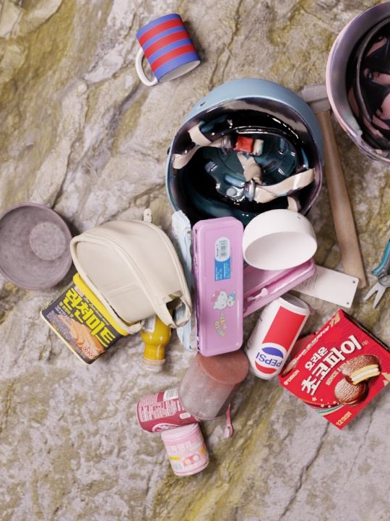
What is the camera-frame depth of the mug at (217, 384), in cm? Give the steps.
Edges: (240, 349), (198, 419)
Actual span across the view: about 13.3 cm
Span in pixels = sqrt((240 - 198)^2 + (419 - 349)^2) = 82 px
Focal length: about 660 px
Distance from the camera = focal length * actual span / span in pixels = 660 * 13.3 / 82 = 107.0 cm
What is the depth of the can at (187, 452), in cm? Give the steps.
Edges: (178, 426), (193, 474)
Actual span across the view: about 8.6 cm
Span in pixels = sqrt((193 - 178)^2 + (474 - 426)^2) = 50 px
Distance from the camera = focal length * actual span / span in pixels = 660 * 8.6 / 50 = 113.5 cm
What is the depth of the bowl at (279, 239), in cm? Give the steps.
Edges: (242, 239), (316, 239)
Actual span across the view: about 10.6 cm
Span in pixels = 316 - 242 = 74 px
Distance from the camera = focal length * actual span / span in pixels = 660 * 10.6 / 74 = 94.5 cm
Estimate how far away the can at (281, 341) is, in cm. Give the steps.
Edges: (294, 295), (254, 375)
Actual span across the view: about 14.4 cm
Span in pixels = sqrt((294 - 254)^2 + (375 - 295)^2) = 89 px
Distance from the camera = focal length * actual span / span in pixels = 660 * 14.4 / 89 = 106.8 cm
